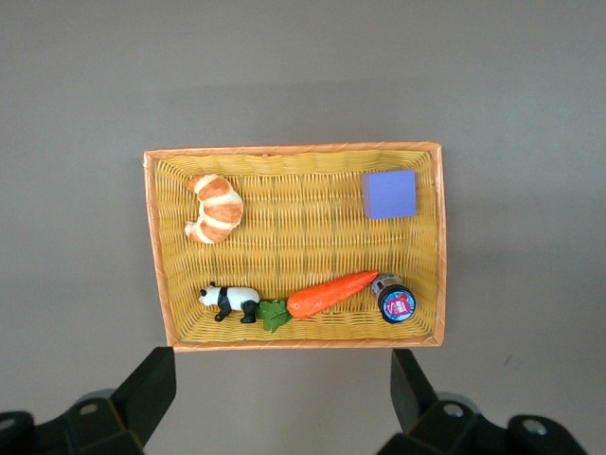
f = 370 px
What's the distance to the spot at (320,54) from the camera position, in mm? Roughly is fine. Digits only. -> 523
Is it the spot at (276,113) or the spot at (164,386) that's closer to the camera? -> spot at (164,386)
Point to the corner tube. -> can't see any corner tube
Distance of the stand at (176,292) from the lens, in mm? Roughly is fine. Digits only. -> no stand in view
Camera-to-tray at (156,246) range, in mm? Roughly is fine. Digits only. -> 498
